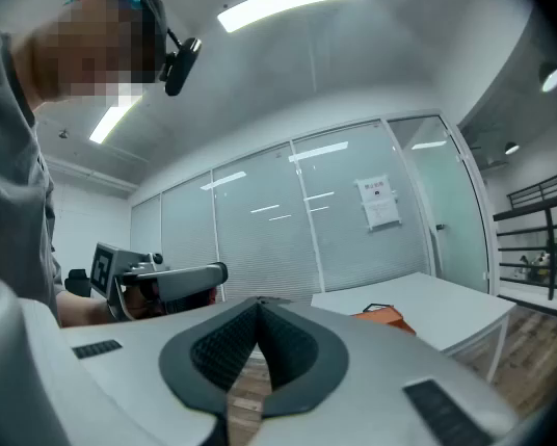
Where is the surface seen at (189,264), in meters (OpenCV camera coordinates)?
(-1.161, 0.565, 1.831)

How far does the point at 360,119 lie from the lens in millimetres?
1507

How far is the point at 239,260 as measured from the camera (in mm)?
1672

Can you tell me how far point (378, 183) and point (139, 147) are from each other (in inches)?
158.19

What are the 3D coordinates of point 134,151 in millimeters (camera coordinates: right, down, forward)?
(-2928, -1494, 2238)

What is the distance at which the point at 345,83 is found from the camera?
5.290 feet

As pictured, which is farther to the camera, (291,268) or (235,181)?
(235,181)

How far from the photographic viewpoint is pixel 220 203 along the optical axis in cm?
181.9

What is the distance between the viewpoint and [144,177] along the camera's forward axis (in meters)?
2.354

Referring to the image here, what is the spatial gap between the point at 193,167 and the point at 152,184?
3.542 ft

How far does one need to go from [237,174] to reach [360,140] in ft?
4.799

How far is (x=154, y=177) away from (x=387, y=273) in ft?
11.987

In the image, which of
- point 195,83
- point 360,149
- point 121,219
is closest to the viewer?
point 360,149

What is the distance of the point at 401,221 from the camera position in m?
1.335

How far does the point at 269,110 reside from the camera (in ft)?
5.970

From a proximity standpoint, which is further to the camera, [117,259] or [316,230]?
[316,230]

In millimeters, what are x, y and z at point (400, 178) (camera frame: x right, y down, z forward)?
(1247, -435, 1375)

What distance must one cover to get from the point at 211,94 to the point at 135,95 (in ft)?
3.810

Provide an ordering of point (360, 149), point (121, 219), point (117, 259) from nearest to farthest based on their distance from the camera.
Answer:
point (117, 259) → point (360, 149) → point (121, 219)

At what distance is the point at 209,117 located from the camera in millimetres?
2077

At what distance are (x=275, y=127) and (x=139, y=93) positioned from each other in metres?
1.781

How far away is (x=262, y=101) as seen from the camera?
6.145 ft

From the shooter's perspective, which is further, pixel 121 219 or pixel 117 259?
pixel 121 219
